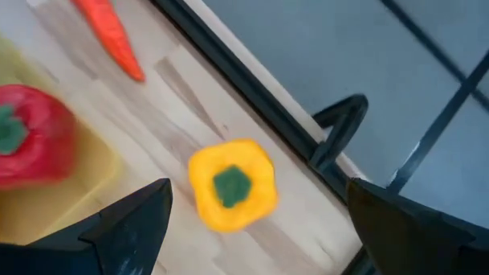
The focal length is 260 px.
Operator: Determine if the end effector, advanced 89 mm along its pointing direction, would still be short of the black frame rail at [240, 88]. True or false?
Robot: True.
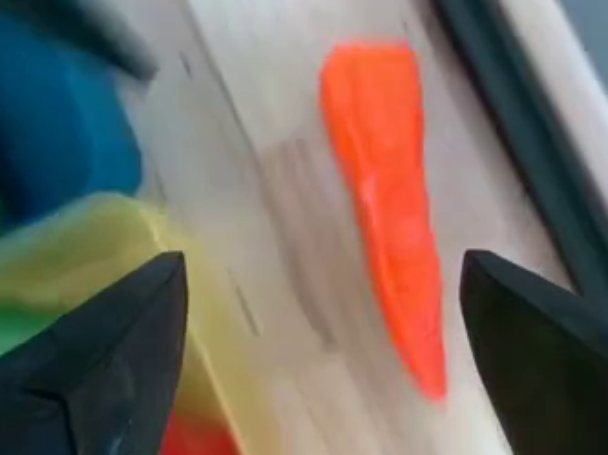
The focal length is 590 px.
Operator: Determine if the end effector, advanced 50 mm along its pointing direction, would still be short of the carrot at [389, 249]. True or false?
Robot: True.
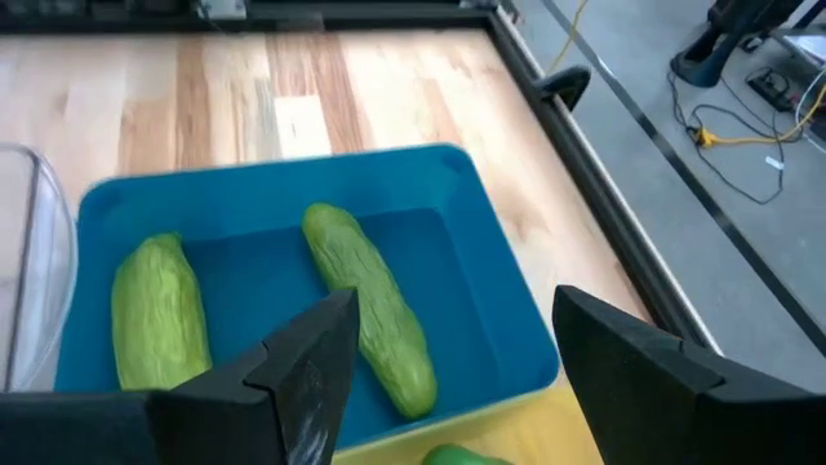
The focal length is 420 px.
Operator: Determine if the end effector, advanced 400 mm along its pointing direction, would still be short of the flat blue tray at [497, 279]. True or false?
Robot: False.
